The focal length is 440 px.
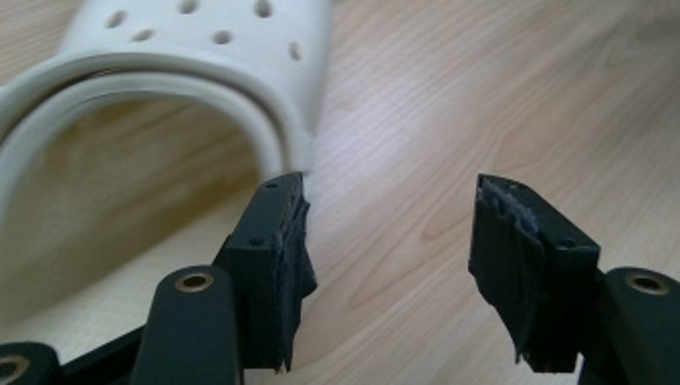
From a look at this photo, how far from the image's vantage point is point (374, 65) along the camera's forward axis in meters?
0.242

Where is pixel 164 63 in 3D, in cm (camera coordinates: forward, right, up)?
(11.7, -4.7, 3.4)

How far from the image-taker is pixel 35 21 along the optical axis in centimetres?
20.8

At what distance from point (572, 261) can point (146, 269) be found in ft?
0.516

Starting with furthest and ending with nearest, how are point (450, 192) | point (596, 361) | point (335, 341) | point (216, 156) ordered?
point (450, 192)
point (216, 156)
point (335, 341)
point (596, 361)

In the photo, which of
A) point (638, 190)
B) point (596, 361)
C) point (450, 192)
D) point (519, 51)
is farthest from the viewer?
point (519, 51)

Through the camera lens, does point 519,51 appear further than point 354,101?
Yes

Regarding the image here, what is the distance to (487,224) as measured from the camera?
0.317 feet

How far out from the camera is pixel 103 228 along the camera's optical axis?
17.8cm

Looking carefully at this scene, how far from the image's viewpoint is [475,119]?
242 mm

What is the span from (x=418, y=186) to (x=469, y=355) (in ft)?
0.270

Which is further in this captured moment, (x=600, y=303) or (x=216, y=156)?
(x=216, y=156)

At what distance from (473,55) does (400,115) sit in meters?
0.069

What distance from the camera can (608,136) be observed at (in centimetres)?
26.1

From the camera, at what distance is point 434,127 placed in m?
0.234

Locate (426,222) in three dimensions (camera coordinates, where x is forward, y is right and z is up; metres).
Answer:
(0.211, 0.042, -0.015)

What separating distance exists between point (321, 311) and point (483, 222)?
0.104m

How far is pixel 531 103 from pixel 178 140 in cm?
19.7

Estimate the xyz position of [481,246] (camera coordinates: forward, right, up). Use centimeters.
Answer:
(9.9, 3.2, -1.2)

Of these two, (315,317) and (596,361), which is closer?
(596,361)

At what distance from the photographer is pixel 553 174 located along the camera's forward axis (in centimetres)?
24.0

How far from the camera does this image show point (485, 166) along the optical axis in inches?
9.12

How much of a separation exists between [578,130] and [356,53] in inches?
5.46
